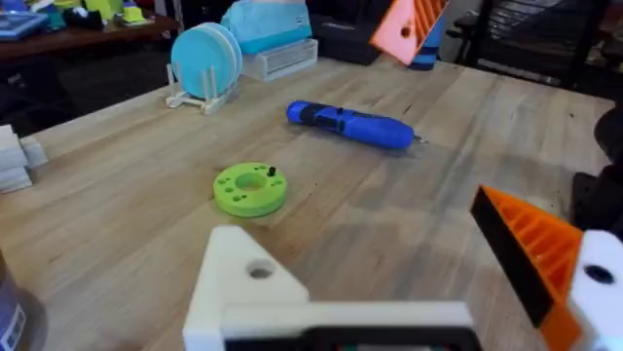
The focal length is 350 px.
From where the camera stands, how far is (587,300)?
0.325 ft

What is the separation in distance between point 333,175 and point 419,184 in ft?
0.387

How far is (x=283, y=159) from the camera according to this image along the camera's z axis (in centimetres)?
51.7

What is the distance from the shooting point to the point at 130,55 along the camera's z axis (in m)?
3.197

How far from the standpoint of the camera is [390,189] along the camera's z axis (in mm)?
474

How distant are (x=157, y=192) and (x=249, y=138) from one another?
17.0 centimetres

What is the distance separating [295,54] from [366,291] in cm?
60.7

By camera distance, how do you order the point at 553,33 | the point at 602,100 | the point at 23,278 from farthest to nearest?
1. the point at 553,33
2. the point at 602,100
3. the point at 23,278

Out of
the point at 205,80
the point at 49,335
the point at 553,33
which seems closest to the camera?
the point at 49,335

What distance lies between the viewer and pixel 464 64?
1784 mm

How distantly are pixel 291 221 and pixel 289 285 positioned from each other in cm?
30.7

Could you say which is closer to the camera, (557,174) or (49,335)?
(49,335)

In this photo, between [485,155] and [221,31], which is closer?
[485,155]

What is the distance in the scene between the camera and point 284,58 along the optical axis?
2.558 feet

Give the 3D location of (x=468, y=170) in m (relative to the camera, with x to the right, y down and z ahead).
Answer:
(0.236, -0.013, 0.523)

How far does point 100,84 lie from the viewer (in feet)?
8.687

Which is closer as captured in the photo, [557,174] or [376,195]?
[376,195]

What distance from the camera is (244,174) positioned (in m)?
0.450

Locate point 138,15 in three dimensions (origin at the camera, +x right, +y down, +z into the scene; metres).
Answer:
(-0.717, -0.689, 1.493)

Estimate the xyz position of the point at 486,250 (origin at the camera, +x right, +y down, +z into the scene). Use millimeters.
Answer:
(198, 79, 395)

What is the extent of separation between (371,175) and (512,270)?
0.363 meters

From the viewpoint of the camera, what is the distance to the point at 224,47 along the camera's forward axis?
60.2 centimetres

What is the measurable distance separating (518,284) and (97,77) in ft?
10.602
